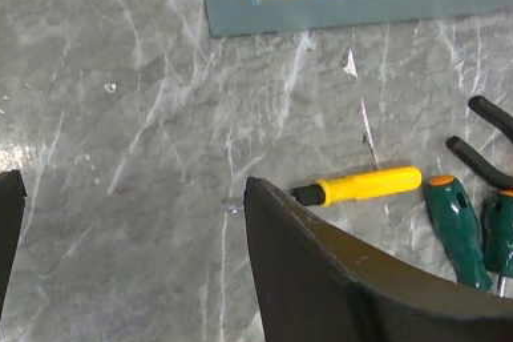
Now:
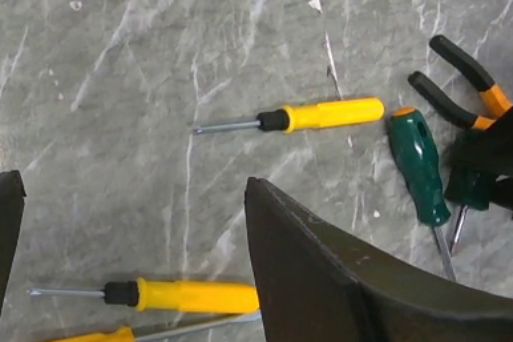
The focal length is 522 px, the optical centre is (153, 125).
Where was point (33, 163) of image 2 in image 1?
[72, 248]
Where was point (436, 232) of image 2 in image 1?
hidden
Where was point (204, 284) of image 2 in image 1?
out of view
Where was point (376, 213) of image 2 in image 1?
hidden
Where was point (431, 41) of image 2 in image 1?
[470, 102]
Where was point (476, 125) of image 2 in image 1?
out of view
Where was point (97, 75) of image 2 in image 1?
[133, 157]
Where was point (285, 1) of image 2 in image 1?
[319, 69]
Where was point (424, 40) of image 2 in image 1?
[463, 100]
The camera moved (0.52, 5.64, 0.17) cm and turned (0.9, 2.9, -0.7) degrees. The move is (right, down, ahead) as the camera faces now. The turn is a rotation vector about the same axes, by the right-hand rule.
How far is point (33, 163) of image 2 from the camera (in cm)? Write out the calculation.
Match in image 1: (72, 248)
Lens distortion: small
With the camera's turn undone = (72, 248) rotated by (-0.9, -2.9, 0.7) degrees = (43, 257)
Parallax in y = 257 − 163 = 94 px
Pixels from centre = 257 − 125 = 132 px
Depth = (focal length × move down − pixels from centre × move ahead) ÷ parallax = (522 × 5.64 − 132 × 0.17) ÷ 94 = (2944.08 − 22.44) ÷ 94 = 2921.64 ÷ 94 = 31.1 cm
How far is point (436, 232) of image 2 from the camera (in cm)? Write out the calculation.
Match in image 1: hidden, so can't triangulate
Estimated depth ≈ 38.8 cm
